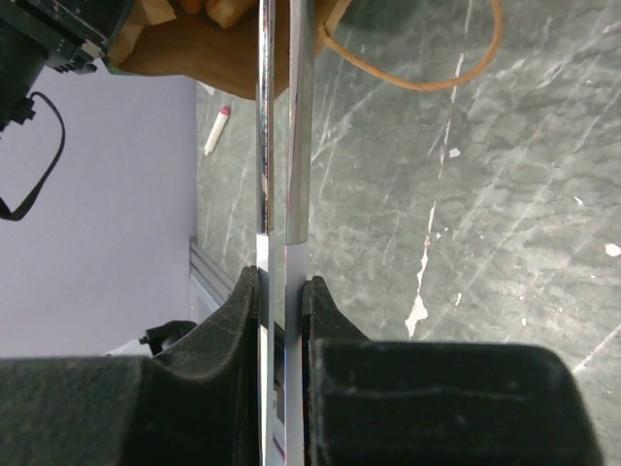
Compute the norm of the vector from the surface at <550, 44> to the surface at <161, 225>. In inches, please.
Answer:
25.8 inches
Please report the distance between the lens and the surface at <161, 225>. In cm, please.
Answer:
74.3 centimeters
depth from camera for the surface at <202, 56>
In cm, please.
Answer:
30.1 centimeters
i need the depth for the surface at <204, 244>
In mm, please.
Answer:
728 millimeters
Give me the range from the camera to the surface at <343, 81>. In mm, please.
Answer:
375 millimeters
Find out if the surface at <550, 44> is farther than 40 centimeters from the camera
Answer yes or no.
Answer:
No
